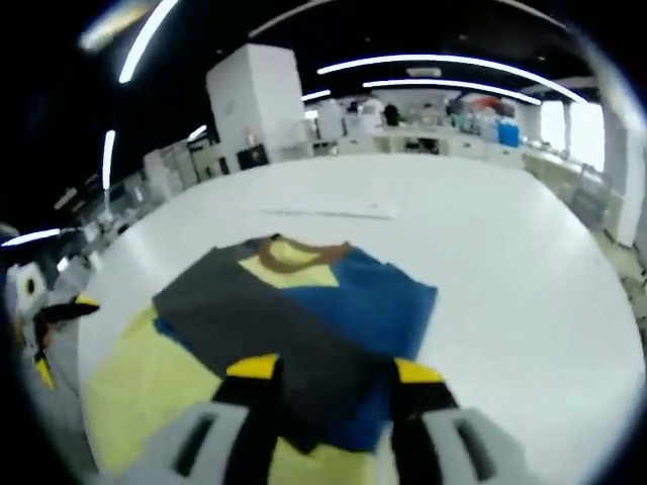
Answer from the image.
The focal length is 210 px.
Checking pixel column 420, row 114 against pixel column 477, row 178, the one with less depth is pixel column 477, row 178.
The actual distance between pixel column 401, row 171 and pixel column 420, row 114 is close to 5.742m.
Pixel column 401, row 171 sits 0.501m from the camera.
Pixel column 355, row 166 appears at a camera distance of 0.624m.
Behind pixel column 330, row 265, at a greater camera distance, sits pixel column 393, row 114, by 4.335m.
Looking through the camera, pixel column 366, row 81 is about 4.307m away.
Taking depth into account, pixel column 477, row 178 and pixel column 366, row 81 are 6.256m apart.
